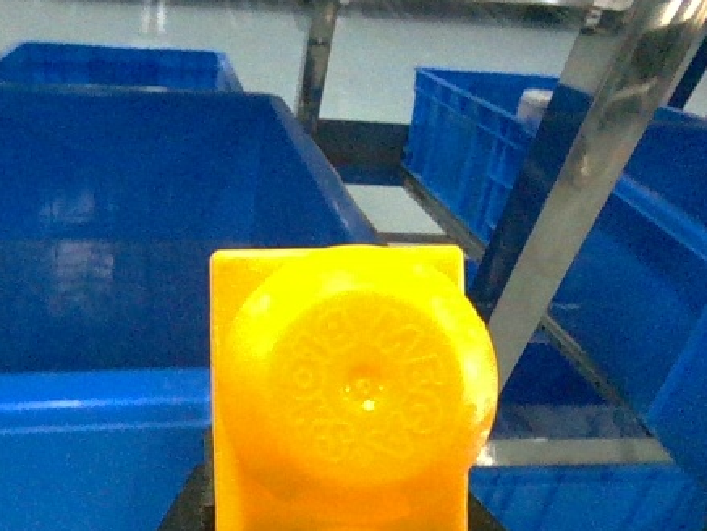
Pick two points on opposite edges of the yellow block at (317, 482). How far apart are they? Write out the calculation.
True span ≈ 2.8 cm
Opposite edges: (215, 483), (467, 482)
Apparent span = sqrt((467 - 215)^2 + (483 - 482)^2) = 252 px
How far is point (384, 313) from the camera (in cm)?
6.4
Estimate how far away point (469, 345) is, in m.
0.064
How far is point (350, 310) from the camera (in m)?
0.064
